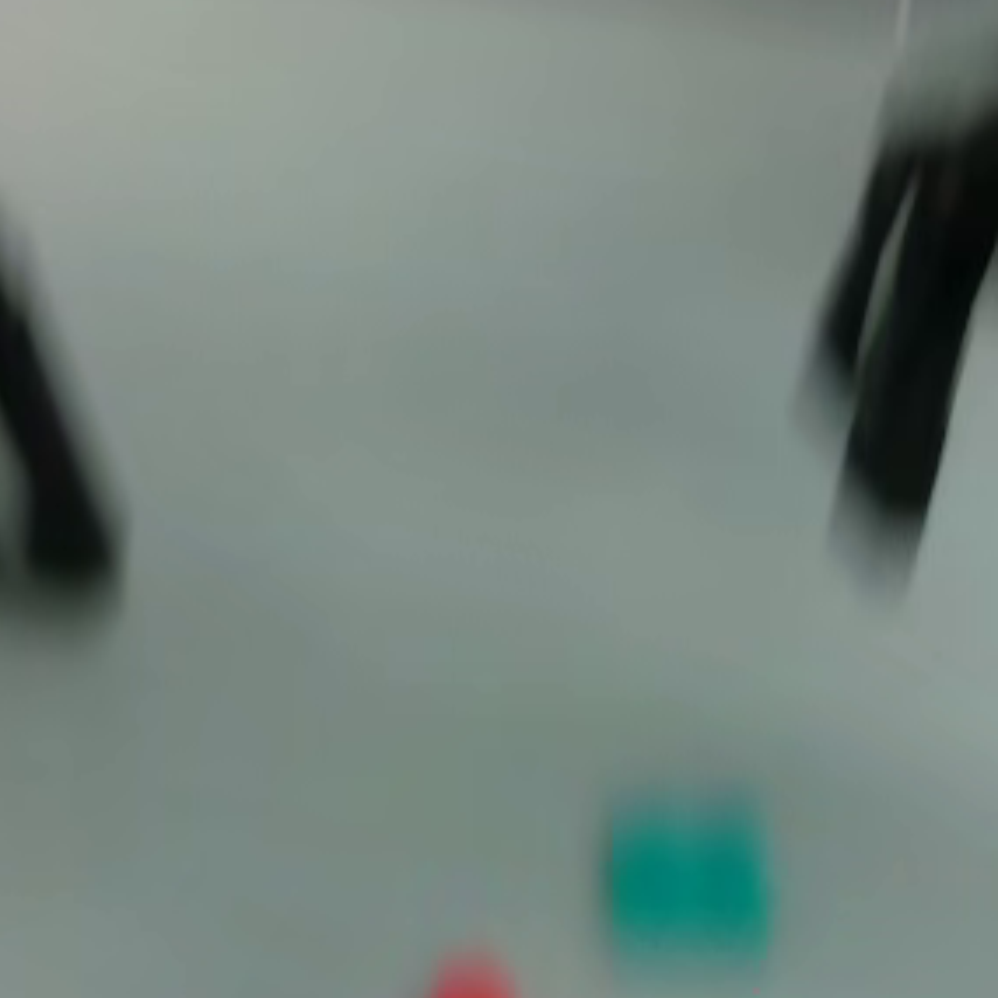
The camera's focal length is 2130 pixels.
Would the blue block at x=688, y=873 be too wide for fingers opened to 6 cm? nope
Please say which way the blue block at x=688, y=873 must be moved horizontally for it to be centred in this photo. left
